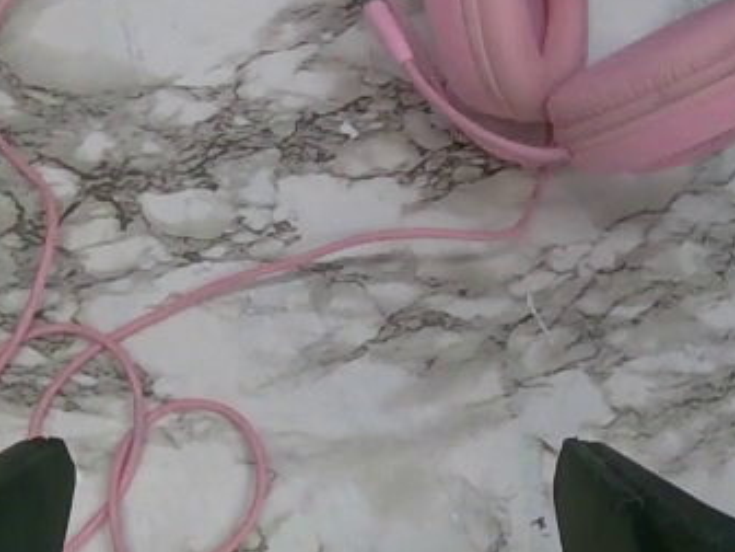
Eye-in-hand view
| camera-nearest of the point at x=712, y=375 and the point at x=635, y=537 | The point at x=635, y=537 |
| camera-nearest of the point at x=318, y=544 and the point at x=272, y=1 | The point at x=318, y=544 |
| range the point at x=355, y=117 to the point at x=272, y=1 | 2.7 in |
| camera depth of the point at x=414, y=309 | 15.1 in |
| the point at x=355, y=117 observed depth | 15.9 in |
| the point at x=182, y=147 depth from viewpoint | 15.0 in |
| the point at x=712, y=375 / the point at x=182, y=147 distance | 10.5 in |
